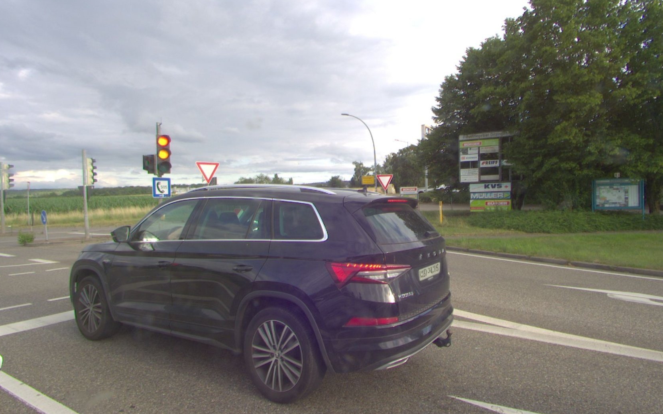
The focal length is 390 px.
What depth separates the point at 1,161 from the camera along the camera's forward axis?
2193 centimetres

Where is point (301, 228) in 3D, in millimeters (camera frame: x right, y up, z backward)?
(-225, -156, -3002)

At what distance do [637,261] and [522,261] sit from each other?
2.48 meters

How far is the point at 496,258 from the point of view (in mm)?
10459

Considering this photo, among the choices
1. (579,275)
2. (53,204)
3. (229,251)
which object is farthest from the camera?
(53,204)

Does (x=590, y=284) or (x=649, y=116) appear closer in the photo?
(x=590, y=284)

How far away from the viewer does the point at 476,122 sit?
22.3 metres

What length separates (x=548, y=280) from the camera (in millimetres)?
7619

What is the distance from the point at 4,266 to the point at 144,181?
385 centimetres

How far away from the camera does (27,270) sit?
9729 mm

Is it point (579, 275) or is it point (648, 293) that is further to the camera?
point (579, 275)

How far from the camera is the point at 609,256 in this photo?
31.8 feet

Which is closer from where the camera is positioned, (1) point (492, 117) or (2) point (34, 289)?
(2) point (34, 289)

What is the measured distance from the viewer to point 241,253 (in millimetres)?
3185

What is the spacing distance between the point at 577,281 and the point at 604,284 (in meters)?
0.45

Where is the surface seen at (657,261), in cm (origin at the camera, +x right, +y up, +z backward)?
(779, -124, -903)

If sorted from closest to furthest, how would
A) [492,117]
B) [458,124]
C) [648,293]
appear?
[648,293]
[492,117]
[458,124]

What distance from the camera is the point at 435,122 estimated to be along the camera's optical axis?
26.7 m

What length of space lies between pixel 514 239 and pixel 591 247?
2.60 m

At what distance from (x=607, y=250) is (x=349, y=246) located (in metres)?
12.0

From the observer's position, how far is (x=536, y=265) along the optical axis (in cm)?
932

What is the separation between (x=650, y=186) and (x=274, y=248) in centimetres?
2464

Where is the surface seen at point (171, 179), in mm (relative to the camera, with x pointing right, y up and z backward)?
(-5015, 830, -12513)
